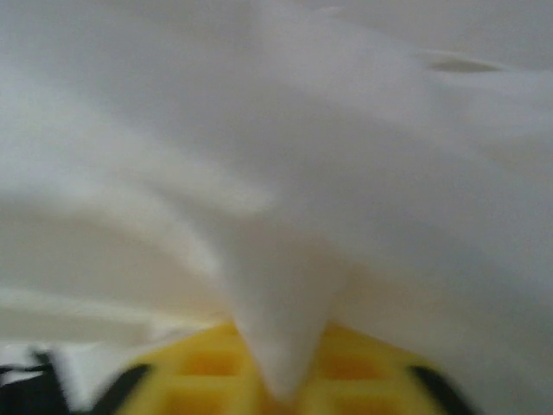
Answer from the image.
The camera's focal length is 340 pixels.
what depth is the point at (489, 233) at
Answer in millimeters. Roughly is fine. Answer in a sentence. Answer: The range from the camera to the point at (489, 233) is 169 mm.
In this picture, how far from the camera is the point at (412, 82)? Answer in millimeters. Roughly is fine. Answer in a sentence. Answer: Seen from the camera, the point at (412, 82) lies at a depth of 216 mm.
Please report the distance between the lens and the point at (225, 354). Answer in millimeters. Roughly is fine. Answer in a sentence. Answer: The range from the camera to the point at (225, 354) is 72 mm.
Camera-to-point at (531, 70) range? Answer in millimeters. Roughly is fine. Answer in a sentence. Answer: Along the camera's viewing axis, the point at (531, 70) is 174 mm out.
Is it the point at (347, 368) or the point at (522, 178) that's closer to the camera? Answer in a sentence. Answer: The nearer to the camera, of the point at (347, 368) and the point at (522, 178), is the point at (347, 368).
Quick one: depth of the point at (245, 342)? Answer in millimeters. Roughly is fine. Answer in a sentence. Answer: In this image, the depth of the point at (245, 342) is roughly 73 mm.
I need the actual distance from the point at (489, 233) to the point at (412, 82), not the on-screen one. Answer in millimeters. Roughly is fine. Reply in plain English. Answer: Straight-line distance, the point at (489, 233) to the point at (412, 82): 106 mm.
